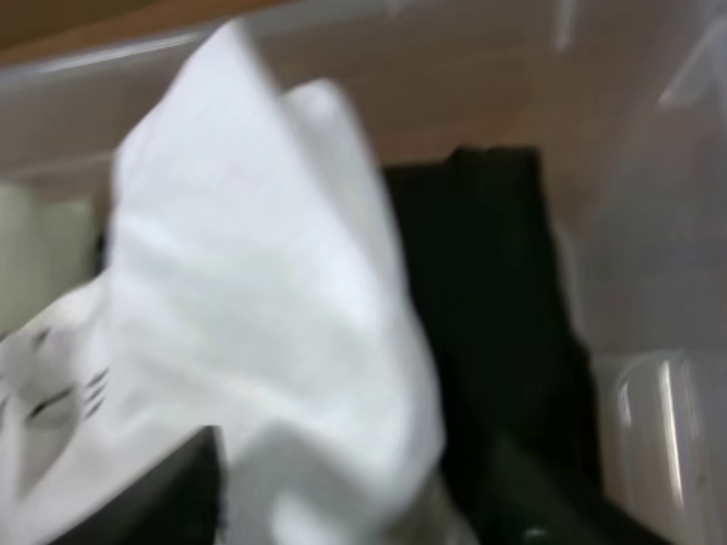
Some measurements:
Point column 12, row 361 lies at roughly 6.0 in from the camera.
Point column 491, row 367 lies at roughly 5.2 in from the camera.
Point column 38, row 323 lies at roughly 6.3 in from the camera.
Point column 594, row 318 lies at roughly 8.6 in from the camera.
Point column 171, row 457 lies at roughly 3.0 in from the camera.
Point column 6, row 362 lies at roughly 5.9 in from the camera.
